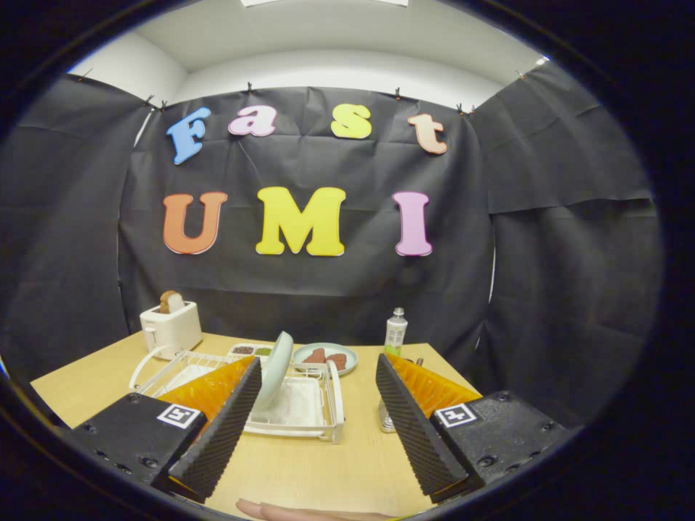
(1) Estimate depth: pixel 373,273. Give it in centimeters.
Solution: 90.7 cm
(2) depth check: the toaster at 169,327 beyond the rack at 299,416?
Solution: Yep
(3) What's the camera depth reading for pixel 156,267, in centimeters?
Solution: 74.0 cm
(4) depth of the bottle at 395,331
Give it in centimeters.
Solution: 62.2 cm
(5) what is distance between pixel 478,284 and the toaster at 169,327
Give it in centimeters.
Solution: 118.1 cm
(6) how far away is pixel 489,303 from the camera in this shot
Give it in centimeters.
Solution: 93.1 cm
(7) Give me the depth of pixel 478,284. Give it in centimeters.
Solution: 94.3 cm
(8) Camera distance of pixel 351,272, in centimeters?
Solution: 89.6 cm
